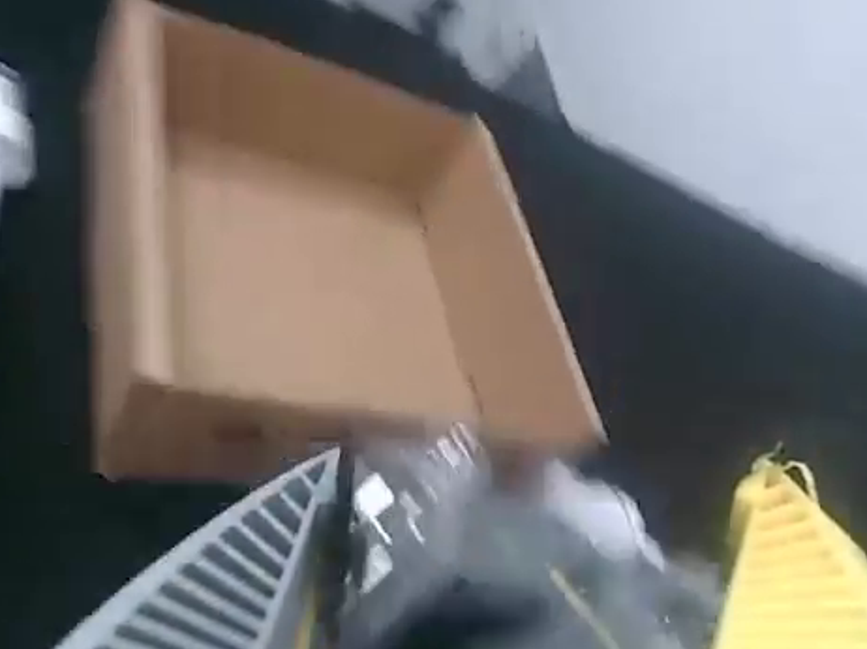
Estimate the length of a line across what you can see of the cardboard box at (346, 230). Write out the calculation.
Physical size ≈ 16.0 cm
Edge pixels: (91, 240), (523, 224)
Size in the image = √((523 − 91)² + (240 − 224)²) = 432 px
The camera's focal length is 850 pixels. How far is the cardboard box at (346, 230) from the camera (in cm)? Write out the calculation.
Depth = focal length × physical size ÷ size in the image = 850 × 16.0 ÷ 432 = 31.5 cm
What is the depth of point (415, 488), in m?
0.230
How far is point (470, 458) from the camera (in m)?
0.245
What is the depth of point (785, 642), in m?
0.088
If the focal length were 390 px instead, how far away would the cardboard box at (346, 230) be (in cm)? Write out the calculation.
Depth = focal length × physical size ÷ size in the image = 390 × 16.0 ÷ 432 = 14.4 cm
